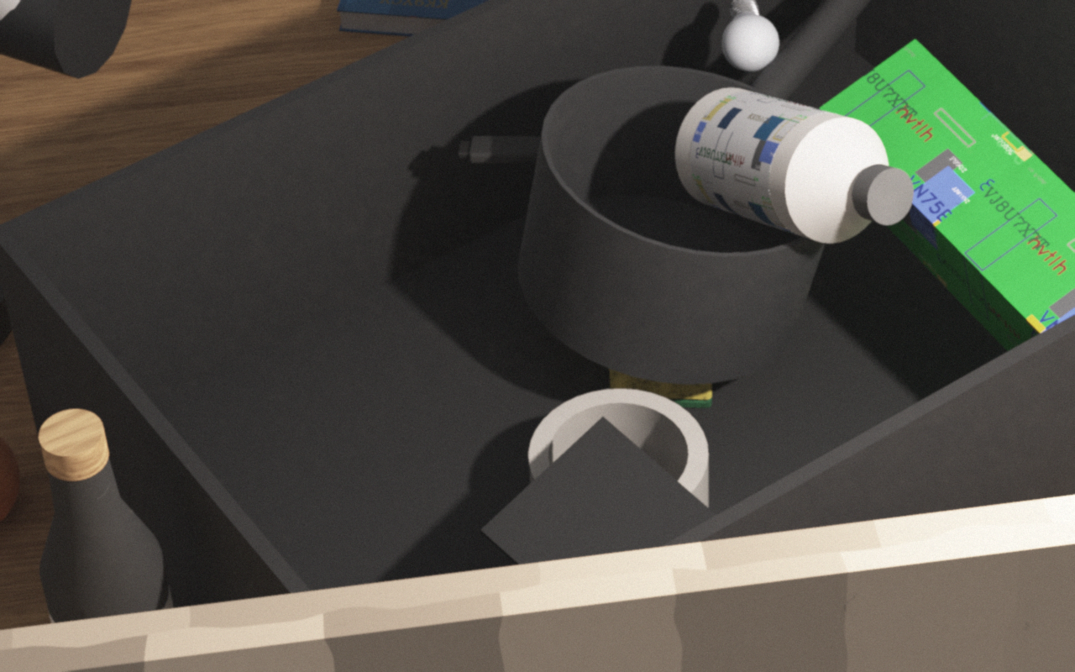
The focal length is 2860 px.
Point x=443, y=82 closer than the bottle at x=94, y=531? True or false?
false

Quick sanity check: point x=888, y=59 more than 1 m out from the camera? True or false?
true

What's the as-the-crow-flies distance from the bottle at x=94, y=531 to the box at x=971, y=196?
around 0.51 m

In terms of distance from the camera, by what margin does the box at x=971, y=196 exceed point x=681, y=599?
around 0.63 m

Now find how far point x=681, y=599 is from point x=1029, y=263.
around 0.65 m

please estimate depth for point x=983, y=443
around 1.45 m

How far from the camera would you say the pot at x=640, y=189 is?
around 1.70 m

